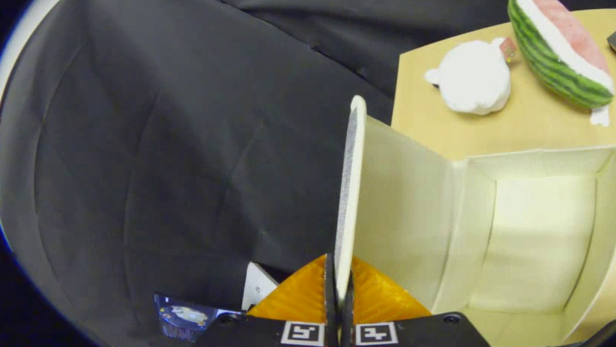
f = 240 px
How much distance separates the camera from the wooden table near column 538, row 123, in meters? -> 0.270
Can you tell how far the white box near column 542, row 237 is from the camera, in meters? -> 0.221
Measure how much further back the spot at column 434, row 108 is relative to the white plush toy near column 474, row 76. Report lengths in meters. -> 0.183
How far does the spot at column 531, row 63 lie from the point of view of this shot, in meters? -> 0.227
The white box near column 542, row 237 is how far from the wooden table near column 538, row 123, in meters? -> 0.229
In this image, is the spot at column 509, row 251 over 0.1m away from the camera? Return a boolean. -> True
What's the distance to the spot at column 247, row 35 from the camera position, in meters? -> 0.694
The spot at column 516, row 209 or the spot at column 479, row 103: which one is nearer the camera? -> spot at column 516, row 209
